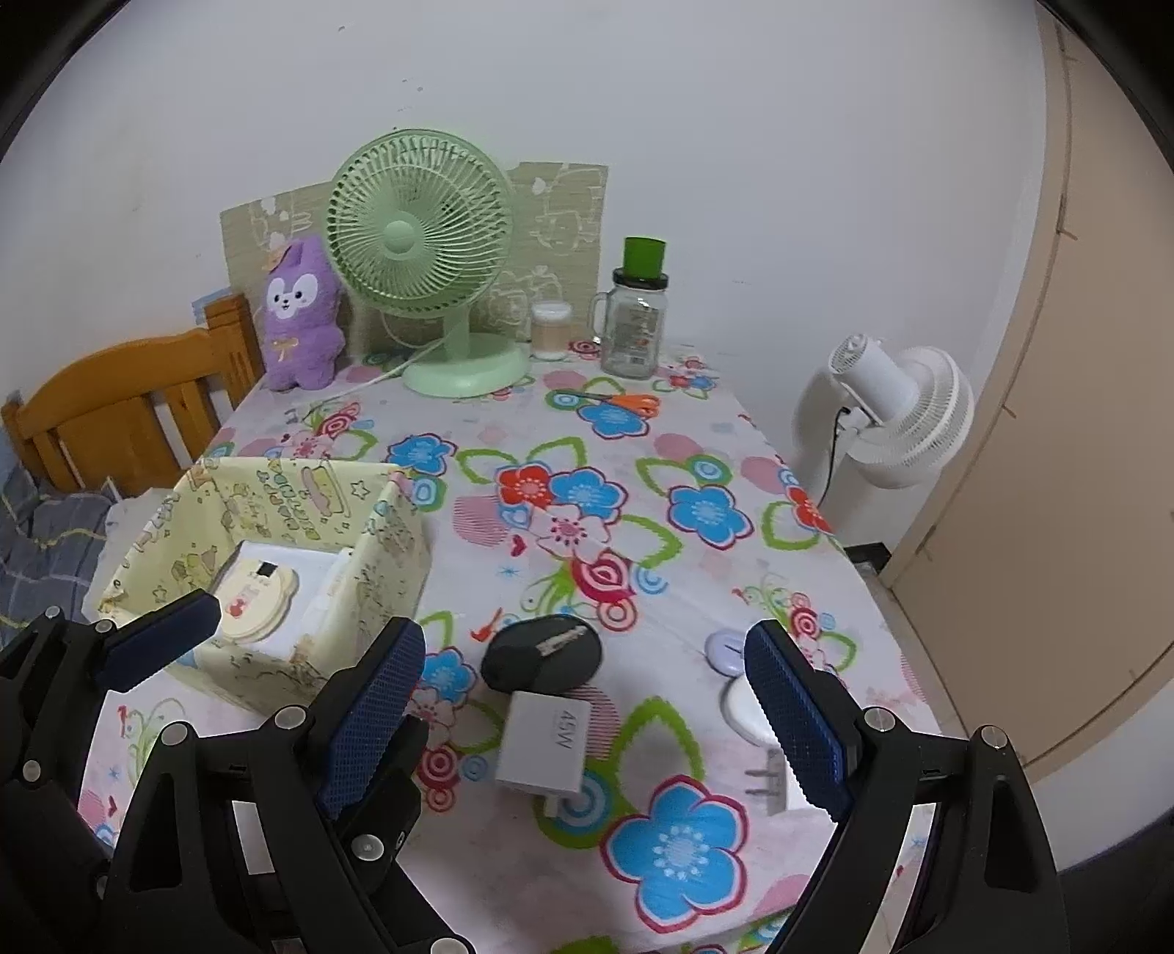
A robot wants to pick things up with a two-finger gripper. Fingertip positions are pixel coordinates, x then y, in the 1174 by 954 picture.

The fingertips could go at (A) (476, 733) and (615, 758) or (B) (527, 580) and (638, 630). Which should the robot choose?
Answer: A

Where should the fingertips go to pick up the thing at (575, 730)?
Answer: [[464, 682], [606, 721]]

